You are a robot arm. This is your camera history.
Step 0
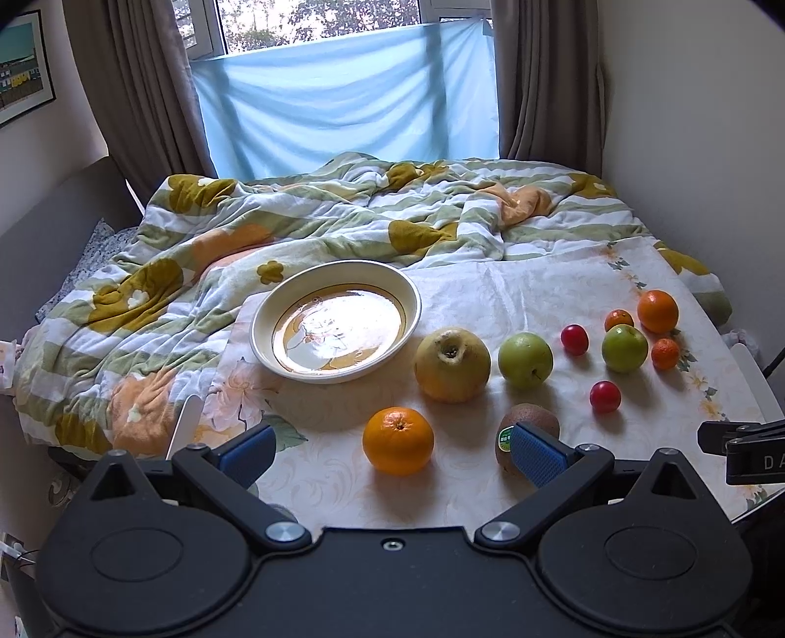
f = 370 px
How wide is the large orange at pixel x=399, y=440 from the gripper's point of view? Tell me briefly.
Roughly 5.7 cm.

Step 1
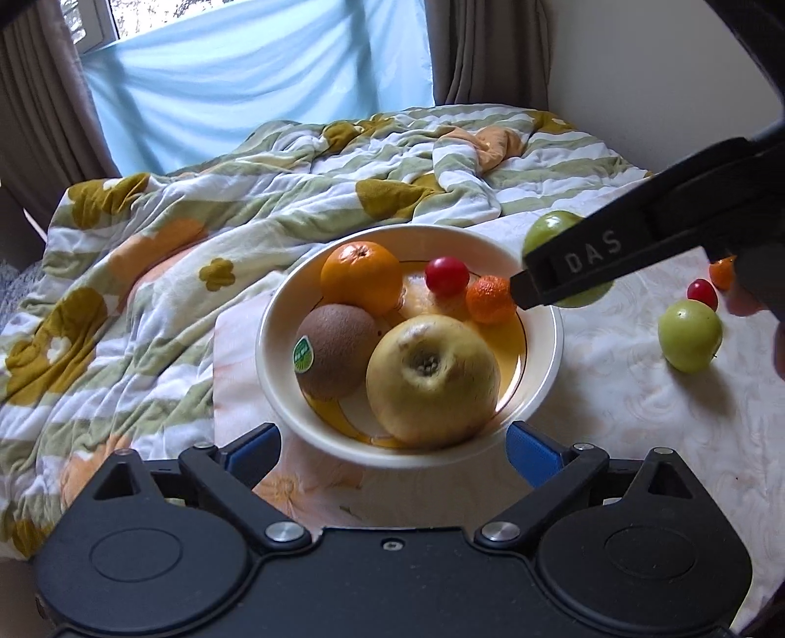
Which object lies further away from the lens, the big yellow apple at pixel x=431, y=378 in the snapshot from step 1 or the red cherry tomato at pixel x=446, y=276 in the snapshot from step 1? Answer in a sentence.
That's the red cherry tomato.

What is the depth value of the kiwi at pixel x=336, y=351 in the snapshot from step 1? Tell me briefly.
About 20.3 cm from the camera.

